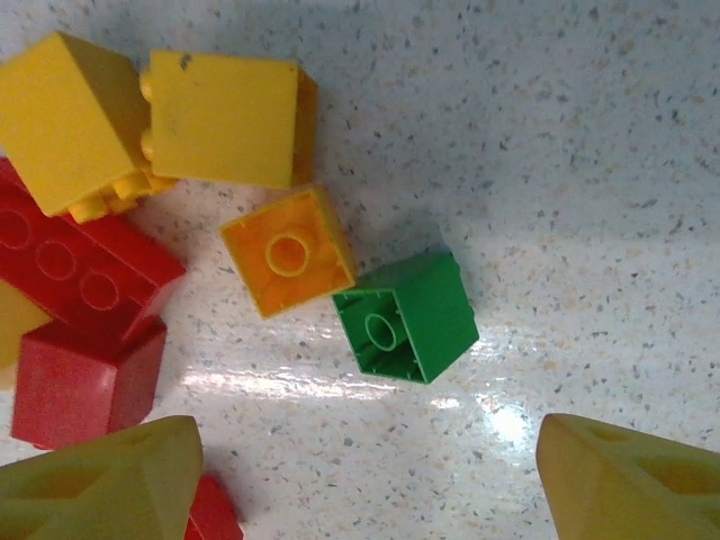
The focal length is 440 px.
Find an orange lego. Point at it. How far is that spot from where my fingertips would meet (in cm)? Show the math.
Where the fingertips would meet: at (368, 438), depth ~ 9.3 cm
Orange lego: at (288, 248), depth ~ 13.6 cm
Forward = object depth - fingertip depth = 13.6 - 9.3 = 4.3 cm
Right of the fingertips ~ -2.4 cm
Down from the fingertips ~ -4.3 cm
Straight-line distance = sqrt(forward**2 + right**2 + down**2) = sqrt(4.3**2 + (-2.4)**2 + (-4.3)**2) = 6.5 cm
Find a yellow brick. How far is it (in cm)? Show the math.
Position in the image: (233, 118)
Edges: (222, 180), (232, 58)
Span in pixels = sqrt((232 - 222)**2 + (180 - 58)**2) = 122 px
Actual span ~ 3.1 cm
Distance = focal length * actual span / span in pixels = 440 * 3.1 / 122 = 11.2 cm
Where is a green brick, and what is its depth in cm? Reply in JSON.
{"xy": [408, 317], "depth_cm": 12.4}
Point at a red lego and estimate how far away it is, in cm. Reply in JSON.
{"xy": [79, 394], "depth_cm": 13.7}
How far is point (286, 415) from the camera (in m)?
0.170
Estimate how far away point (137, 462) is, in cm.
7.0
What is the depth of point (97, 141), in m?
0.117
